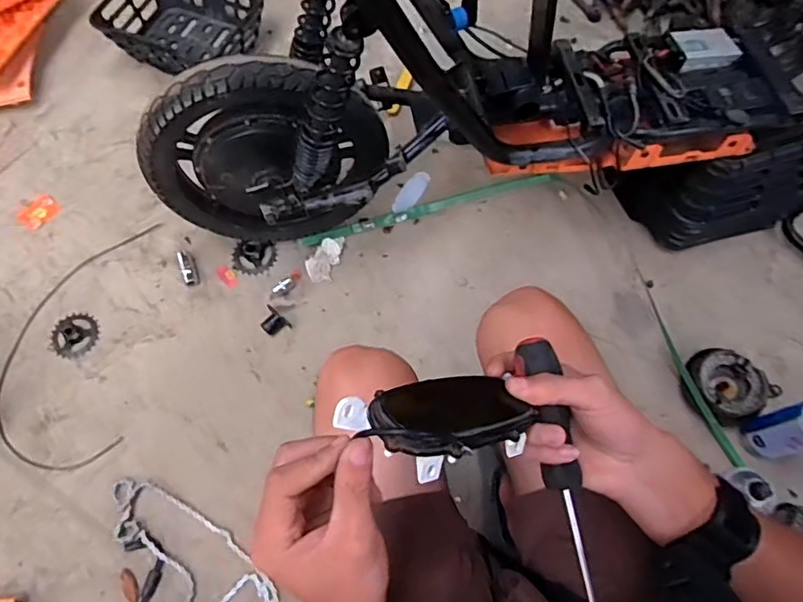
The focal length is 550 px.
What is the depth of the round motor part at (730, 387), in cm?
92.5
